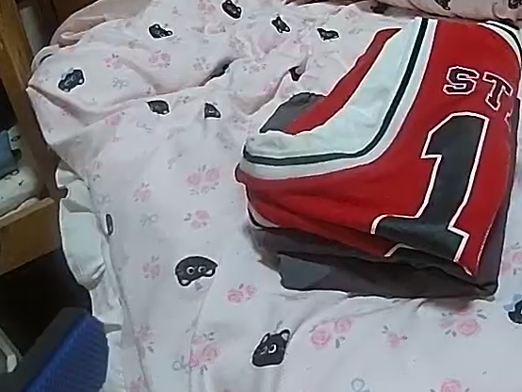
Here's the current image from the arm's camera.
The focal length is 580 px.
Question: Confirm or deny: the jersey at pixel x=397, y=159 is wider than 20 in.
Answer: Nope

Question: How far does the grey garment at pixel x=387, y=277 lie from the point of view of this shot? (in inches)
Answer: 14.9 in

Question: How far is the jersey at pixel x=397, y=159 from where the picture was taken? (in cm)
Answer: 40.1 cm

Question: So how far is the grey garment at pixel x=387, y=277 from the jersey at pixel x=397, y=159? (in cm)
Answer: 8.1 cm

